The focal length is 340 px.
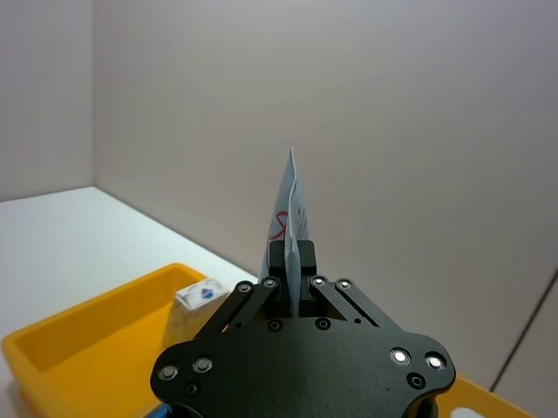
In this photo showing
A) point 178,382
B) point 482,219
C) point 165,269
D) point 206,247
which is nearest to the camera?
point 178,382

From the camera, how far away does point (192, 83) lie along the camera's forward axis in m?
0.585

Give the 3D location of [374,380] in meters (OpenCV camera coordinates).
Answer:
(0.028, 0.051, 0.100)

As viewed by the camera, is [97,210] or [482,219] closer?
[482,219]

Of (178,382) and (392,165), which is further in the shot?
(392,165)

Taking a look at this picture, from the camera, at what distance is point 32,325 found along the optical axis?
357mm

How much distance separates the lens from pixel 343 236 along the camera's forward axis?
49.3cm

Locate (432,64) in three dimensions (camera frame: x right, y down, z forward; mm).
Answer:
(170, -160, 381)

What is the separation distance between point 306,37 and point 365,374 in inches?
17.63

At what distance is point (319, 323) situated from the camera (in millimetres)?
122

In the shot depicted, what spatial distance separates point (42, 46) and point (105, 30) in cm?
12.1

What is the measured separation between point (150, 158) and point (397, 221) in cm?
50.6

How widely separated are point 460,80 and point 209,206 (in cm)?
44.7

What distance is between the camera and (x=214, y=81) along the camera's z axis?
21.92 inches

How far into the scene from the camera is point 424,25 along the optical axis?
37.5 cm

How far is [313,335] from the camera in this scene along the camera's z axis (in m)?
0.116

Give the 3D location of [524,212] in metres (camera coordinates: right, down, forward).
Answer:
(0.257, 0.005, 0.358)

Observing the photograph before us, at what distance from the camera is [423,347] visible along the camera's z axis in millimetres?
111

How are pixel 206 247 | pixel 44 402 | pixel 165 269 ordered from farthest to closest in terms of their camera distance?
pixel 206 247 → pixel 165 269 → pixel 44 402

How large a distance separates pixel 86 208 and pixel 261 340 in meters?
0.748

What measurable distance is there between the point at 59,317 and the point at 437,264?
1.456ft

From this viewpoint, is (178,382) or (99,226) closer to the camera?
(178,382)

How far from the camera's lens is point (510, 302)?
1.273ft
